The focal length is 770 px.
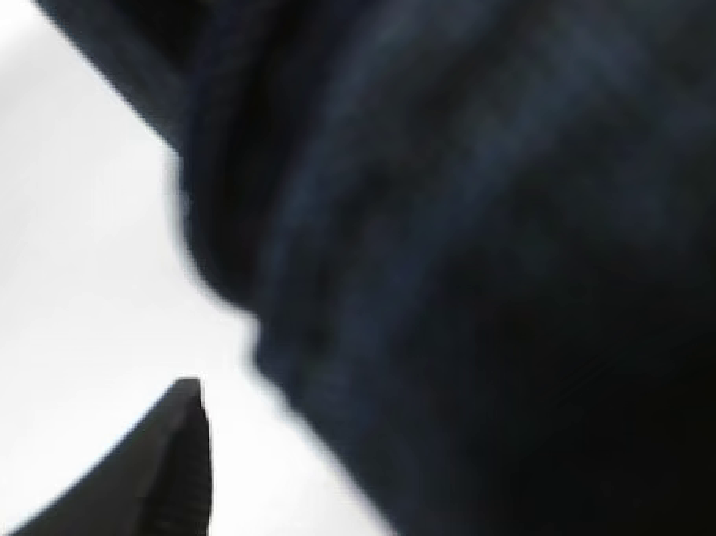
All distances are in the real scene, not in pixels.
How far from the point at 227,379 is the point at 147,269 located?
0.196 feet

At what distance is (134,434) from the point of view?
0.10 meters

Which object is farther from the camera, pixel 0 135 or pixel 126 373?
pixel 0 135

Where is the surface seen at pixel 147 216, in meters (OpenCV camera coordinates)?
(-0.075, -0.019, 0.274)

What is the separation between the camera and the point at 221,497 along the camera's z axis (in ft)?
0.67

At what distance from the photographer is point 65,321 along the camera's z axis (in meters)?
0.27

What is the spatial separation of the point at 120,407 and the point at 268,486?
2.47 inches

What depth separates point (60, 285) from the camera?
27.7cm

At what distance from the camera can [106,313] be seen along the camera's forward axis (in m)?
0.26

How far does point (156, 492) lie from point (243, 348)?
141 mm

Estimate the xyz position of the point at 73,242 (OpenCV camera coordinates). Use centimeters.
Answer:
(-10.6, -0.9, 28.6)

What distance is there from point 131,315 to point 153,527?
178mm

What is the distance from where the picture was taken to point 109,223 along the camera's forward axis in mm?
282

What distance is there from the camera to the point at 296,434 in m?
0.20

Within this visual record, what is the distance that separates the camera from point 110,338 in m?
0.25

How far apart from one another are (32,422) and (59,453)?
19mm

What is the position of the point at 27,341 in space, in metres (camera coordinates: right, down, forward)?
(-0.116, 0.026, 0.270)

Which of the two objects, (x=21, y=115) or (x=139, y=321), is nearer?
(x=139, y=321)

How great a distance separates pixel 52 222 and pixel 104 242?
3.4 cm

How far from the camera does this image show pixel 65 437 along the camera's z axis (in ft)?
0.79

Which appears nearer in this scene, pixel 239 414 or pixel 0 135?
pixel 239 414
